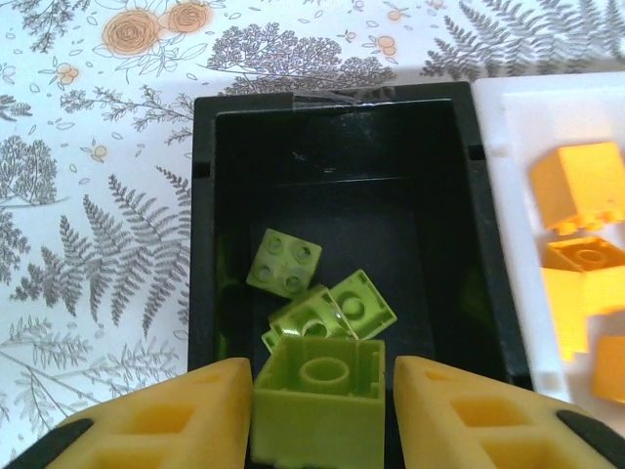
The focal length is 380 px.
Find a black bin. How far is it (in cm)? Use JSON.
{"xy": [372, 175], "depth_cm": 22.8}
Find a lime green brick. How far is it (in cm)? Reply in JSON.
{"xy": [287, 259], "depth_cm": 19.8}
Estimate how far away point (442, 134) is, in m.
0.174
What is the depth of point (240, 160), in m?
0.191
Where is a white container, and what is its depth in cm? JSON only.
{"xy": [530, 116], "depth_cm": 17.6}
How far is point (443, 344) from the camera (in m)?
0.193
